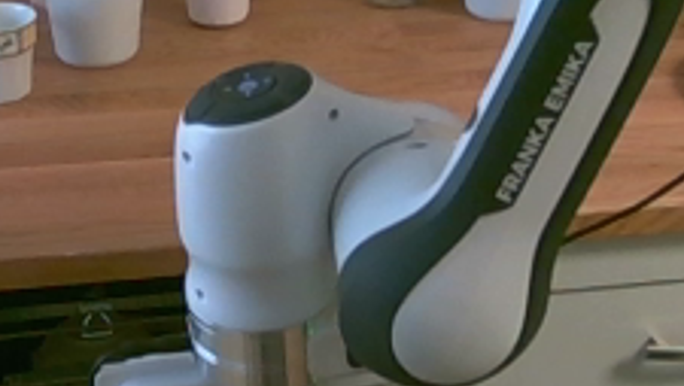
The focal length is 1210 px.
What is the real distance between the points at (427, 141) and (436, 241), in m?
0.102
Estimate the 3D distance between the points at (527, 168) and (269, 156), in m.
0.137
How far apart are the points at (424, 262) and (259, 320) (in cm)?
13.4
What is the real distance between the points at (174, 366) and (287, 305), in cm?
9.5
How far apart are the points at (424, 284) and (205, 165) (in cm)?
13.5
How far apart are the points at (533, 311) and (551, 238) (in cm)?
3.8
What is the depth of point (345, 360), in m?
0.695
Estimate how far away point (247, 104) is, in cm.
63.5
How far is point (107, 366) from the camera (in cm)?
71.7
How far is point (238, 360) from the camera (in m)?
0.679
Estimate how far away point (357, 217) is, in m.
0.622
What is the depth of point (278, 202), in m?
0.634
